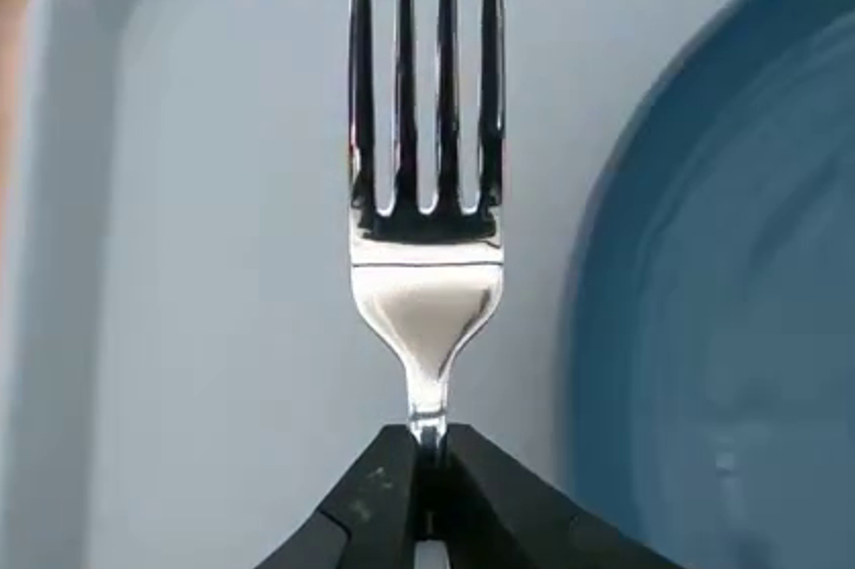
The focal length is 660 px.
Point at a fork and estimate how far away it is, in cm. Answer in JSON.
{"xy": [423, 249], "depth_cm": 10.7}
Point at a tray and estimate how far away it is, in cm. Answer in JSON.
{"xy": [196, 380], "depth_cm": 18.0}
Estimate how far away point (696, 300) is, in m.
0.152
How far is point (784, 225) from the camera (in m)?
0.156
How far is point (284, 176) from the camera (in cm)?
19.0
